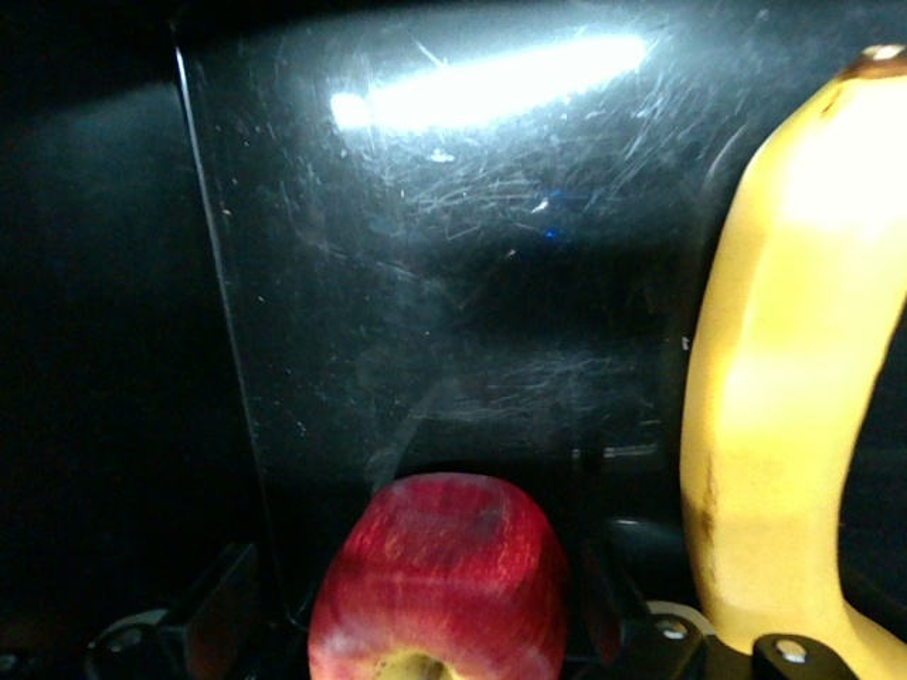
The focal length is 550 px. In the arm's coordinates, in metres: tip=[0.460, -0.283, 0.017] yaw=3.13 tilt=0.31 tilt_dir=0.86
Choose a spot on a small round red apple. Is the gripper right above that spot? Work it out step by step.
Small round red apple: pixel (441, 581)
Where the gripper would land: (423, 553)
Offset right in the picture ≈ 0.014 m
Offset up in the picture ≈ 0.021 m, after correcting for the viewing angle (in raw pixels, the point is below the landing spot)
Picture right, in the arm's axes = (cos(yaw), sin(yaw)) = (cos(3.13), sin(3.13)) = (-1.000, 0.012)
Picture up, in the arm's axes = (-sin(yaw), cos(yaw)) = (-0.012, -1.000)
Move = offset right · picture right + offset up · picture up = 0.014 · (-1.000, 0.012) + 0.021 · (-0.012, -1.000) = (-0.014, -0.021) m
Target = tip + move = (0.460, -0.283) + (-0.014, -0.021) = (0.446, -0.304) m
Length of the move = √((-0.014)² + (-0.021)²) = 0.025 m
Lined up (within 0.02 m)? 0.025 ≥ 0.02, so no
